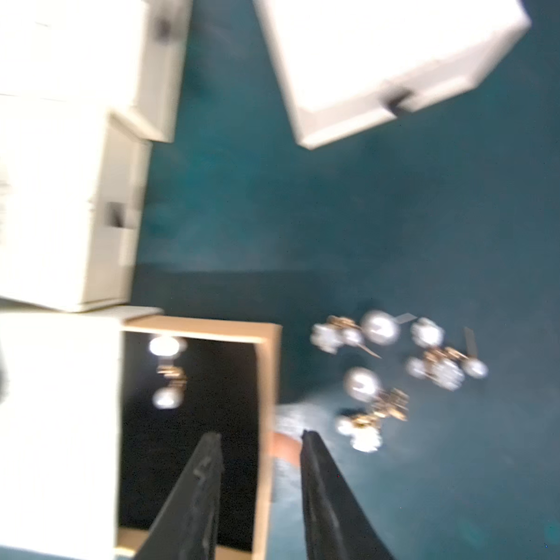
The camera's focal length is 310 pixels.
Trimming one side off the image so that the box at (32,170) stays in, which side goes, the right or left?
Right.

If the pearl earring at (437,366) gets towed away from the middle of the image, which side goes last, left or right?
Left.

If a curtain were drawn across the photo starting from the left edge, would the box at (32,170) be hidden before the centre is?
Yes.

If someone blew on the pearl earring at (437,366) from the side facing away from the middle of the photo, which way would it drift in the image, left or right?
Left.

